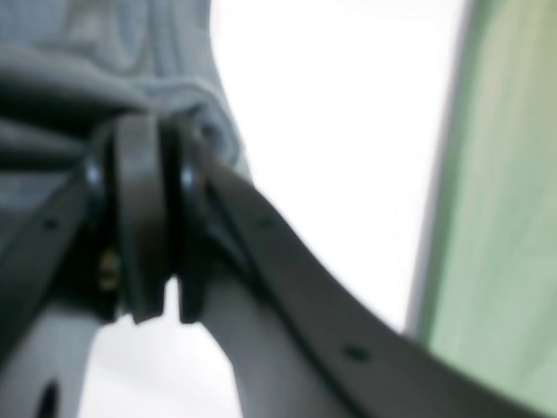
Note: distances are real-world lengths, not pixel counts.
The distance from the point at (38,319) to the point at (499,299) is 12.1 in.
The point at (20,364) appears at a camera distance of 2.2 in.
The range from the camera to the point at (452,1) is 11.8 in.
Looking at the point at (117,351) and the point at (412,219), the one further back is the point at (412,219).
